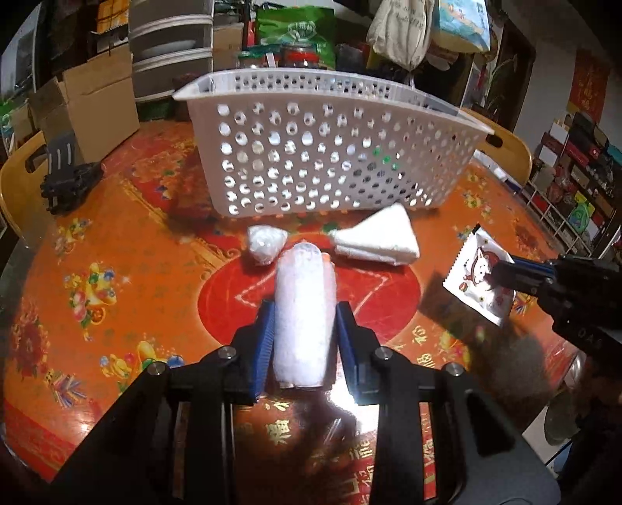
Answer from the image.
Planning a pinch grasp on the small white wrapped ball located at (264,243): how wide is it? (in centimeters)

3.1 cm

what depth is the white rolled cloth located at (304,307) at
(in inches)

4.4 in

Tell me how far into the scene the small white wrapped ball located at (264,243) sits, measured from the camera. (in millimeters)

173 mm

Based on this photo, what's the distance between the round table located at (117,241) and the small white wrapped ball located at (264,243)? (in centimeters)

16.5 cm

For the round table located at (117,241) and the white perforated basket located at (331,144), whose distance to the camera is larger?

The round table

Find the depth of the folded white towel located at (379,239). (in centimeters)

18.6 cm

